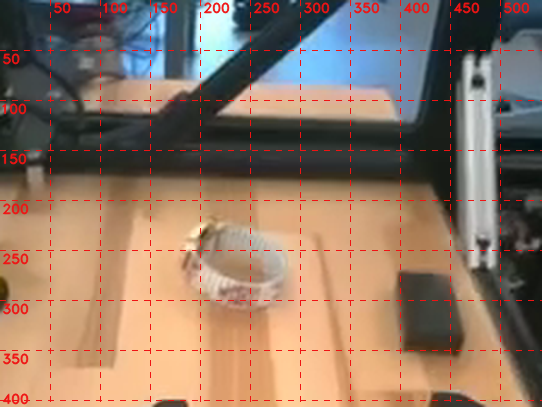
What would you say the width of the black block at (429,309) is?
1.5 inches

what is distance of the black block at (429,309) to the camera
18.7 inches

